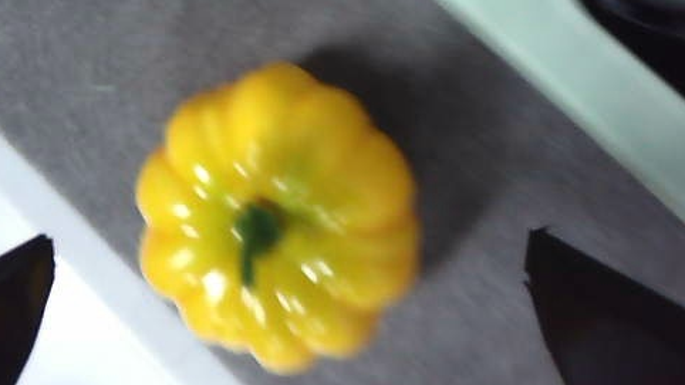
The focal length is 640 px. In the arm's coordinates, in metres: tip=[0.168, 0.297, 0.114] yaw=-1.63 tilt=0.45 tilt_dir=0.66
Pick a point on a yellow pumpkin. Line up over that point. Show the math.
Yellow pumpkin: pixel (279, 215)
Spot straight below the gripper: (344, 210)
Offset right in the image ~ -0.017 m
Offset up in the image ~ -0.003 m
Image right, in the arm's axes = (cos(yaw), sin(yaw)) = (cos(-1.63), sin(-1.63)) = (-0.059, -0.998)
Image up, in the arm's axes = (-sin(yaw), cos(yaw)) = (0.998, -0.059)
Move = offset right * image right + offset up * image up = -0.017 * (-0.059, -0.998) + (-0.003) * (0.998, -0.059) = (-0.002, 0.017) m
Target = tip + move = (0.168, 0.297) + (-0.002, 0.017) = (0.166, 0.314) m
Length of the move = sqrt((-0.002)**2 + 0.017**2) = 0.017 m
Lined up before moving (within 0.02 m)? 0.017 < 0.02, so yes
